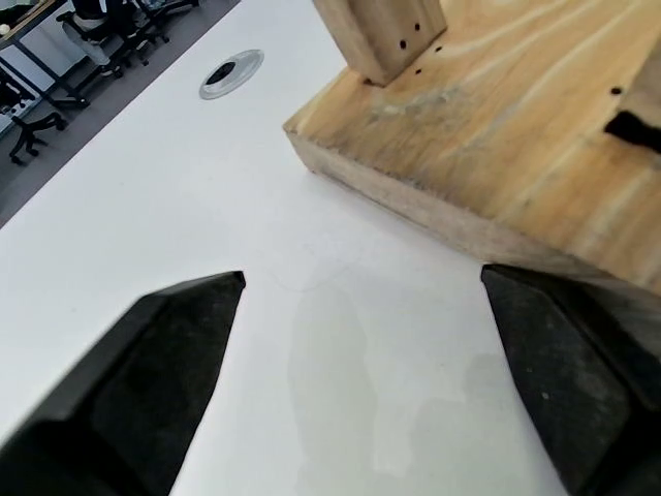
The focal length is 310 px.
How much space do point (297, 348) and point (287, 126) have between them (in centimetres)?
11.1

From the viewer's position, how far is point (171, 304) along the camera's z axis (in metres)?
0.065

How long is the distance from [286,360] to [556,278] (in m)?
0.091

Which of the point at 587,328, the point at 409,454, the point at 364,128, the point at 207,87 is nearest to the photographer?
the point at 587,328

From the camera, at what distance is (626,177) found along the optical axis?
2.99 inches

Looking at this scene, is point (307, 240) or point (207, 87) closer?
point (307, 240)

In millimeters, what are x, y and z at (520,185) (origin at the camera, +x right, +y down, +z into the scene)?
(47, -21, 84)

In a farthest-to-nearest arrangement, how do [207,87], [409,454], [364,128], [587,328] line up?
[207,87]
[364,128]
[409,454]
[587,328]

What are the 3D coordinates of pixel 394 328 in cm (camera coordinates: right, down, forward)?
(1.7, 2.2, 10.9)

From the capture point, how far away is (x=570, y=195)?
7.8cm

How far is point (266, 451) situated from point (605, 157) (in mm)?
132

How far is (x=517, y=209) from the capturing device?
8.2 centimetres

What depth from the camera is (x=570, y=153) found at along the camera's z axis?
0.273 ft

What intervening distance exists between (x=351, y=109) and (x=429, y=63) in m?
0.037

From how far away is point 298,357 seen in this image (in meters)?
0.117

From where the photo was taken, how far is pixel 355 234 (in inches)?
5.47

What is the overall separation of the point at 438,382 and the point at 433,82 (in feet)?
0.372

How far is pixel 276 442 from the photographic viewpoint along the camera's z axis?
106 millimetres

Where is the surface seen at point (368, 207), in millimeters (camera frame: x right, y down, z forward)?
(11, -27, 144)

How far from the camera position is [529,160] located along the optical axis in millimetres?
87

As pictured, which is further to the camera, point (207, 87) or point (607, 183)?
point (207, 87)

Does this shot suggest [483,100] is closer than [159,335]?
No

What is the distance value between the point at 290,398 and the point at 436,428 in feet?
0.166
